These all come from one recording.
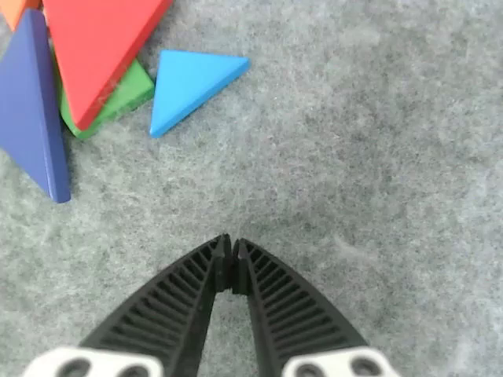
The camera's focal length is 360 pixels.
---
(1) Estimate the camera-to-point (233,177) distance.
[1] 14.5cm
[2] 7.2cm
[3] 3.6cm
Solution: [1] 14.5cm
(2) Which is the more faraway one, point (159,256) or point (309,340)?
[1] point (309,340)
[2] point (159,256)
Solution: [2] point (159,256)
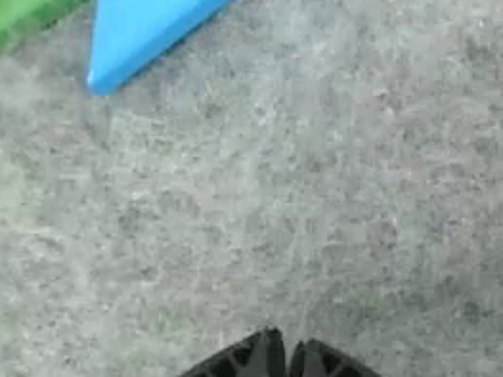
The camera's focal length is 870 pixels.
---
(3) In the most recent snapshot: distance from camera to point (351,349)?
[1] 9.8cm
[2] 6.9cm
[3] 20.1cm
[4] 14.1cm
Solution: [4] 14.1cm
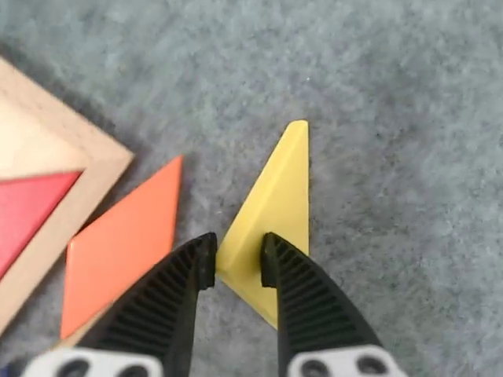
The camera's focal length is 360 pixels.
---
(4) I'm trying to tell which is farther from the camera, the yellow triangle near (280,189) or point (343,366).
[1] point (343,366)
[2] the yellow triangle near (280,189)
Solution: [2] the yellow triangle near (280,189)
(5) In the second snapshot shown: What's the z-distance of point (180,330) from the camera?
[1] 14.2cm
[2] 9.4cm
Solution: [1] 14.2cm
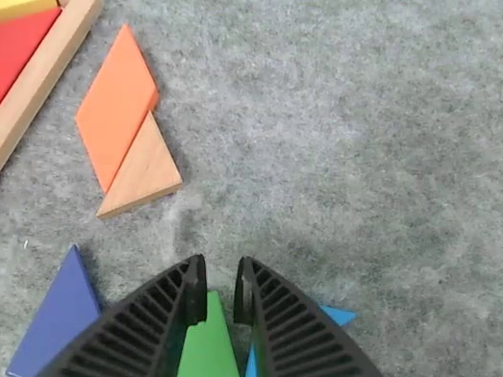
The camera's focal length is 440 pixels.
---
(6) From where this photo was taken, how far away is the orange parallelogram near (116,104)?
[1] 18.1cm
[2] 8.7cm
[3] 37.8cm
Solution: [1] 18.1cm
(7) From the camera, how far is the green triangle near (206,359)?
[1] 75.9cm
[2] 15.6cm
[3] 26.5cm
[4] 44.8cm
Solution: [2] 15.6cm
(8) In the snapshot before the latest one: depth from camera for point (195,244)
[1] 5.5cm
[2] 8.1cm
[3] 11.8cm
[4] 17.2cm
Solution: [3] 11.8cm
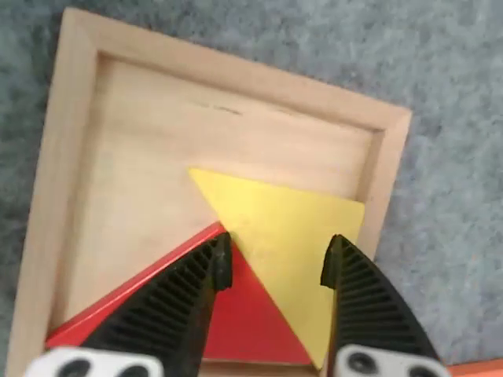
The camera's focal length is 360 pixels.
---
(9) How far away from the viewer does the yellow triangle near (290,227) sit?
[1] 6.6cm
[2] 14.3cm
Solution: [2] 14.3cm
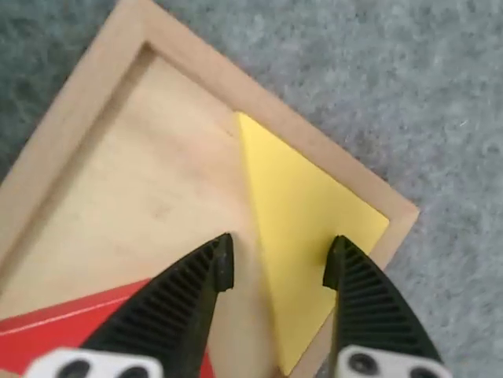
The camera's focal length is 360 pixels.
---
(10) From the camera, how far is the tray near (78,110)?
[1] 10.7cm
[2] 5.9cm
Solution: [1] 10.7cm
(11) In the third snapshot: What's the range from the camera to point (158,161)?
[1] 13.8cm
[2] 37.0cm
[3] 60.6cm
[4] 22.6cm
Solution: [1] 13.8cm
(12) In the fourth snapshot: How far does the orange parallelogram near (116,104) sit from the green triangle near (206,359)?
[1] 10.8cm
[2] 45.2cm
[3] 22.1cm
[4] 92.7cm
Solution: [1] 10.8cm
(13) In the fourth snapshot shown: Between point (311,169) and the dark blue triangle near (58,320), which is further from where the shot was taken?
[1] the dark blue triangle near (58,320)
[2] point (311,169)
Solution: [2] point (311,169)
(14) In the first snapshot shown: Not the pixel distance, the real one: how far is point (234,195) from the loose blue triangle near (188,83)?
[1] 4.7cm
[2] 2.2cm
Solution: [1] 4.7cm
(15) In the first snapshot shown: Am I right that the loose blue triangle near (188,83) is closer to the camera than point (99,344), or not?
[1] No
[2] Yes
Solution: [1] No
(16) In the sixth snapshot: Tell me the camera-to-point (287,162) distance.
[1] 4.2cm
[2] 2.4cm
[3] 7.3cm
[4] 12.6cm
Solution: [4] 12.6cm
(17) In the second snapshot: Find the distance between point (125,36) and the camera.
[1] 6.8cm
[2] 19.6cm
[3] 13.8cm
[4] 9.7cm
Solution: [3] 13.8cm
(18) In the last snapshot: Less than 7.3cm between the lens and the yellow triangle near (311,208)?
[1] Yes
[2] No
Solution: [2] No
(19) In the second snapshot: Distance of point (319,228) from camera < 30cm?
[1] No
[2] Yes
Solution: [2] Yes
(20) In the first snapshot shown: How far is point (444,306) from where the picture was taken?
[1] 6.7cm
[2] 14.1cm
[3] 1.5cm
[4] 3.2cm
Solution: [2] 14.1cm
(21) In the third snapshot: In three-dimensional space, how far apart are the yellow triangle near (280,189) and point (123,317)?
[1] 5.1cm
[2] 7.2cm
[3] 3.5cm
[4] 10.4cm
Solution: [2] 7.2cm
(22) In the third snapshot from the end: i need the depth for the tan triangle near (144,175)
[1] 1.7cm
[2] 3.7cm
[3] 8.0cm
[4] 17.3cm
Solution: [4] 17.3cm
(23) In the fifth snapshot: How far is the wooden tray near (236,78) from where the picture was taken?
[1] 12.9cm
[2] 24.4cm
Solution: [1] 12.9cm
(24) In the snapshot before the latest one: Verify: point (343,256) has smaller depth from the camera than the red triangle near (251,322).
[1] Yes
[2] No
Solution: [1] Yes
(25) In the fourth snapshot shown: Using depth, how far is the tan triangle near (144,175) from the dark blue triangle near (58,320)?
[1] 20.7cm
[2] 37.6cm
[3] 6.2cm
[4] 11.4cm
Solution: [3] 6.2cm
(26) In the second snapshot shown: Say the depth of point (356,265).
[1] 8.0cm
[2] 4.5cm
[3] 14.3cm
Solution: [3] 14.3cm
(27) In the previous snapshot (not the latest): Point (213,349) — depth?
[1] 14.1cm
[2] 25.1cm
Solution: [1] 14.1cm
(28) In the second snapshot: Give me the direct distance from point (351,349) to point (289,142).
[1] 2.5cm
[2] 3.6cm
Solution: [2] 3.6cm
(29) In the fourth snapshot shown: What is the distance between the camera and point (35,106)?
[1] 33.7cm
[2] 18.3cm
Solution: [2] 18.3cm
